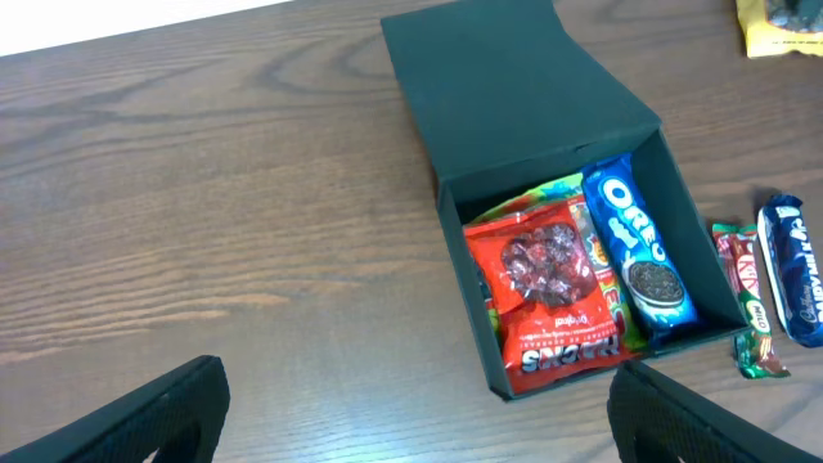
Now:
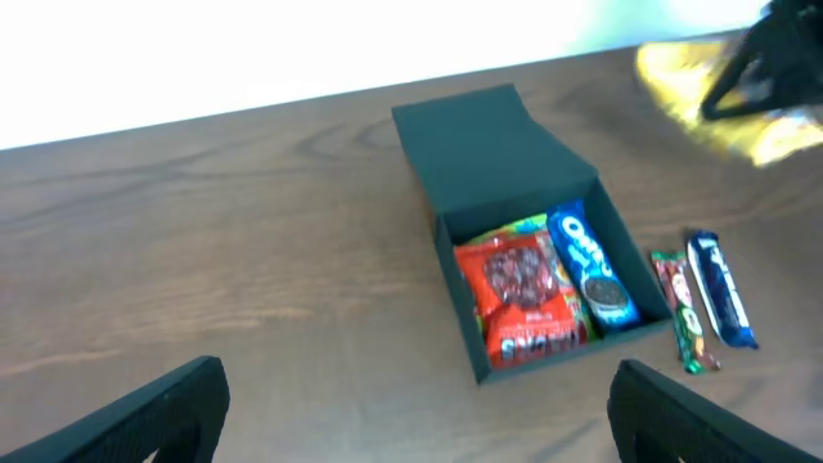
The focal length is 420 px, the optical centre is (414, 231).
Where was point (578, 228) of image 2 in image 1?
[623, 194]
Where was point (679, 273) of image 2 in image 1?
[748, 253]
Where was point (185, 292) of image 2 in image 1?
[129, 275]
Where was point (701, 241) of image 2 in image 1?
[780, 209]
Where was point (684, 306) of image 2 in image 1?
[750, 297]
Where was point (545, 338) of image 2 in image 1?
[577, 347]
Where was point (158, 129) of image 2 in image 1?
[72, 50]
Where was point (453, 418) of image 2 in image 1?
[459, 428]
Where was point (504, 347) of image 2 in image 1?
[526, 359]
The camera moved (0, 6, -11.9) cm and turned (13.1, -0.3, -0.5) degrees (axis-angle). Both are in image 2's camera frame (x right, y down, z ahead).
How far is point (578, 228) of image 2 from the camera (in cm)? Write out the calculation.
Match in image 1: (623, 194)
Lens distortion: small
Without the rotation = (623, 194) rotated by (-13.1, 0.3, 0.5) degrees = (627, 292)
Parallax in y = 292 - 228 = 64 px
Pixels from centre = 292 - 231 = 61 px
Depth = (focal length · move down - pixels from centre · move ahead) / parallax = (420 · 6 - 61 · (-11.9)) / 64 = (2520 - (-725.9)) / 64 = 3245.9 / 64 = 50.7 cm
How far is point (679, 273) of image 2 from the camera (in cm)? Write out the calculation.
Match in image 1: (748, 253)
Lens distortion: small
Without the rotation = (748, 253) rotated by (-13.1, 0.3, 0.5) degrees = (765, 356)
Parallax in x = 765 - 679 = 86 px
Pixels from centre = 765 - 414 = 351 px
Depth = (focal length · move right - pixels from centre · move ahead) / parallax = (420 · 0 - 351 · (-11.9)) / 86 = (0 - (-4176.9)) / 86 = 4176.9 / 86 = 48.6 cm
